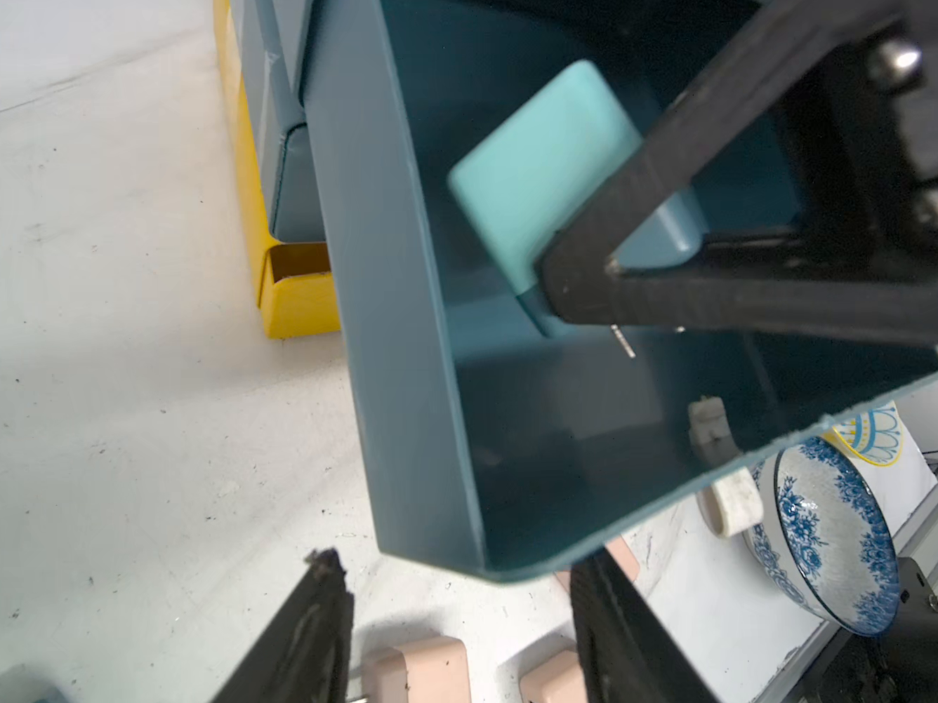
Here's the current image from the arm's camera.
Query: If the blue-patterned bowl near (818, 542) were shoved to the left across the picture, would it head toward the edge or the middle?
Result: The middle.
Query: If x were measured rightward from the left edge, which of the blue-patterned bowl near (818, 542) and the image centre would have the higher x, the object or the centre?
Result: The object.
